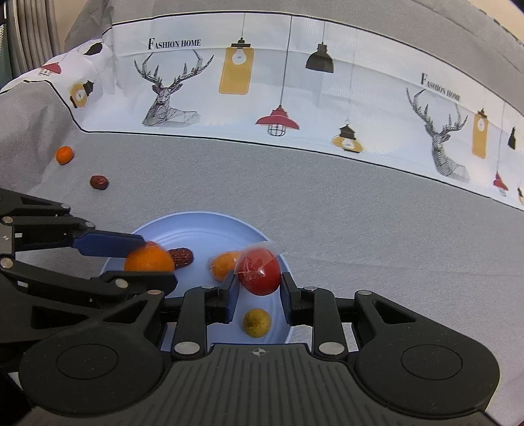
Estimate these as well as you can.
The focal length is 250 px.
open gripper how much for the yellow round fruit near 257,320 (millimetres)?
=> 26 mm.
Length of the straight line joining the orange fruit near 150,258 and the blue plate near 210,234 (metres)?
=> 0.123 m.
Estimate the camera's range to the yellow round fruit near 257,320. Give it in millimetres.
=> 207 mm.
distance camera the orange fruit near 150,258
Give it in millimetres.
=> 159 mm.
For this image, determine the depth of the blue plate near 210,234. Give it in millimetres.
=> 280 mm.
